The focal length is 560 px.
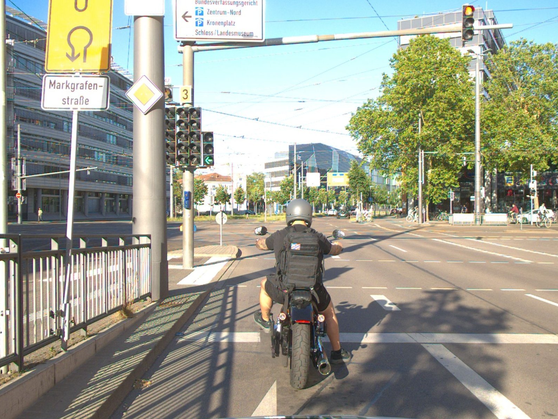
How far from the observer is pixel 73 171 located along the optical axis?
6966 cm

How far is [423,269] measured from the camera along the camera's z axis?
48.1ft

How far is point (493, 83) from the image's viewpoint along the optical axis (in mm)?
63939

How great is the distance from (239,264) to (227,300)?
5804mm

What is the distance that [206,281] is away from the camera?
1152cm

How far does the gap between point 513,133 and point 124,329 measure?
5953 cm

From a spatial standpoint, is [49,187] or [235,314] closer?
[235,314]

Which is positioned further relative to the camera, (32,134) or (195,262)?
(32,134)

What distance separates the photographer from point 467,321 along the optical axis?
7.73 metres

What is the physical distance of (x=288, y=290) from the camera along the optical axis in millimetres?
5144

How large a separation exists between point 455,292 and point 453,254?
921cm

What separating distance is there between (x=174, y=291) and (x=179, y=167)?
4883 millimetres

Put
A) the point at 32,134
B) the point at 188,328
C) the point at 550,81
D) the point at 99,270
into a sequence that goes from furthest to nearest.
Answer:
the point at 32,134 → the point at 550,81 → the point at 188,328 → the point at 99,270

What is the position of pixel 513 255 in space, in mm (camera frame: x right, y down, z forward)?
(7993, 1491, 19012)

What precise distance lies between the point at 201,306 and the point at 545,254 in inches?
591

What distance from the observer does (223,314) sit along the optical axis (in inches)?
322

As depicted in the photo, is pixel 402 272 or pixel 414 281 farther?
pixel 402 272

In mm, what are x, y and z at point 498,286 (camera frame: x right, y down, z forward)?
(4509, 1504, 11487)

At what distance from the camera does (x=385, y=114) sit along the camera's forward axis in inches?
2437

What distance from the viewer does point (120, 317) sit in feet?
22.2

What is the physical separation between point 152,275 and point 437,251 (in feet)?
46.2

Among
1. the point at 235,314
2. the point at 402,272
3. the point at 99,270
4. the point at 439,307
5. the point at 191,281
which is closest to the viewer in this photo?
the point at 99,270

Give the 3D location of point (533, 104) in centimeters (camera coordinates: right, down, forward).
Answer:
(2766, -1083, 6053)
